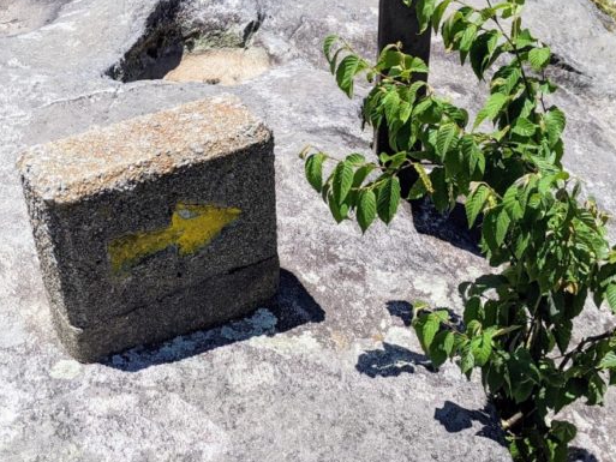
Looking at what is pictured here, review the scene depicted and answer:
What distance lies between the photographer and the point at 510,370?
254 cm

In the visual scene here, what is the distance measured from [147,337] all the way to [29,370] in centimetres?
35

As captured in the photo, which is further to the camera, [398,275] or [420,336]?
[398,275]

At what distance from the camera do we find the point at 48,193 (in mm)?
2374

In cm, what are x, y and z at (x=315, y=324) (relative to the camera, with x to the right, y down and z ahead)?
(2, 30, 303)

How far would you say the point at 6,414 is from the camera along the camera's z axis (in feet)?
8.63

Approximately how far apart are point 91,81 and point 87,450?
2.12 m

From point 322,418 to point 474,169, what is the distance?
88 centimetres

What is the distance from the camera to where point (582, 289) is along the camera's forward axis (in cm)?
240

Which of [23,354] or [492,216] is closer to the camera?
[492,216]

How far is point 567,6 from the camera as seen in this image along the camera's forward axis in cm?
562

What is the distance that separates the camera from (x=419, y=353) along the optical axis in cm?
301

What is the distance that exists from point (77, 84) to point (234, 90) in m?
0.70

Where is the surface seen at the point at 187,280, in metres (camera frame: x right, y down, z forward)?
(-0.36, 0.15, 2.80)

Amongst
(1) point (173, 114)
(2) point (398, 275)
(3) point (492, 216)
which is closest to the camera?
(3) point (492, 216)

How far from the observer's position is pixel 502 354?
8.39ft

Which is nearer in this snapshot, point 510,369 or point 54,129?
point 510,369

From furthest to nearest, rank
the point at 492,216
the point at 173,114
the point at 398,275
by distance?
1. the point at 398,275
2. the point at 173,114
3. the point at 492,216

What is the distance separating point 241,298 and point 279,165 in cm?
88

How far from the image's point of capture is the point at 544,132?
2.42 metres

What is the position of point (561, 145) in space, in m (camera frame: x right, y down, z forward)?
(0.66, -0.22, 2.43)

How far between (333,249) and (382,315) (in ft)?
1.14

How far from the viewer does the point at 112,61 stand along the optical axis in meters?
4.39
